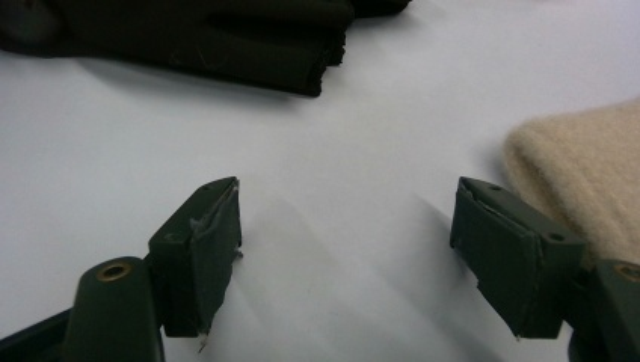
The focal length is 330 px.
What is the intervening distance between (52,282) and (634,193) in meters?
0.174

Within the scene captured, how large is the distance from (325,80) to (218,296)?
0.100 meters

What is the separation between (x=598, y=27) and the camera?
158 millimetres

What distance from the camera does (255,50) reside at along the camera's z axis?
12.8 cm

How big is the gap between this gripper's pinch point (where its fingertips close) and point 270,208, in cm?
2.6

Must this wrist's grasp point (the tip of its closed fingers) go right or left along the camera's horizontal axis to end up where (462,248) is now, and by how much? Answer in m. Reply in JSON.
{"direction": "right", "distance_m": 0.029}

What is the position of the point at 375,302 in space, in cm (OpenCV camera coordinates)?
(1.7, 3.6, 9.9)

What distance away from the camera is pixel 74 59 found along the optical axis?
152mm

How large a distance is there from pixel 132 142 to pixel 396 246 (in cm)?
10.8

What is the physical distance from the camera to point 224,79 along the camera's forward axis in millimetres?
143

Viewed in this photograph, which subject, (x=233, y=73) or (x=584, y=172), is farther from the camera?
(x=233, y=73)

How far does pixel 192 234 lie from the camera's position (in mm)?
67

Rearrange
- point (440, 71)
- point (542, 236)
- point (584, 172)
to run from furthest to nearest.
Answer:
point (440, 71) > point (584, 172) > point (542, 236)

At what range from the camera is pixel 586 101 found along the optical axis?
0.443 feet

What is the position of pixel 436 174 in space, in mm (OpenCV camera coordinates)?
(43, -3, 119)

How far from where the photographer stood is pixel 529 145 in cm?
10.4

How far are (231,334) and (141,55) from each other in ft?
0.394

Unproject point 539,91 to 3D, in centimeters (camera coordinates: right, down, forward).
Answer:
(9.4, -3.9, 13.8)

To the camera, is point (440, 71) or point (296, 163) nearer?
point (296, 163)

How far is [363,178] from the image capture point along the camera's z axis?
11.9 centimetres

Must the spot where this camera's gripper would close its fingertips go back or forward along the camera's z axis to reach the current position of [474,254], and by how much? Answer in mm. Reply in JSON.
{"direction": "back", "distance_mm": 33}

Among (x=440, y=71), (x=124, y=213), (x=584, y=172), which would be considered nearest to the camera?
(x=584, y=172)

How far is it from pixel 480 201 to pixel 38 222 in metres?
0.142

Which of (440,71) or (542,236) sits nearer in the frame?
(542,236)

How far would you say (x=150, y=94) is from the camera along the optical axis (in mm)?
141

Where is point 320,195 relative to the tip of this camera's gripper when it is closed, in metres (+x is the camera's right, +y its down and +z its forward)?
(-0.008, -0.003, 0.003)

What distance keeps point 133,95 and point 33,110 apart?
0.135 ft
